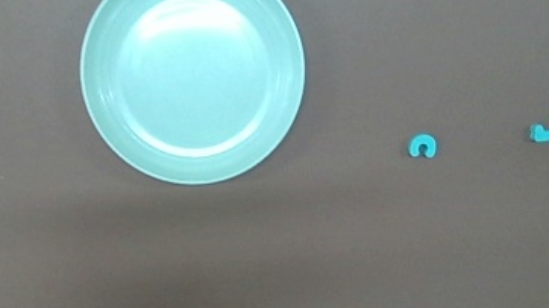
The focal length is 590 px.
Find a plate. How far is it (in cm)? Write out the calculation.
Location: (193, 62)
Edge pixels: (81, 70), (304, 70)
Size in pixels = 304 - 81 = 223 px
Actual size ~ 19.7 cm
Distance = focal length * actual size / size in pixels = 590 * 19.7 / 223 = 52.1 cm
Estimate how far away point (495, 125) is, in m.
0.551
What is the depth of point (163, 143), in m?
0.549
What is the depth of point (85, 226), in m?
0.575
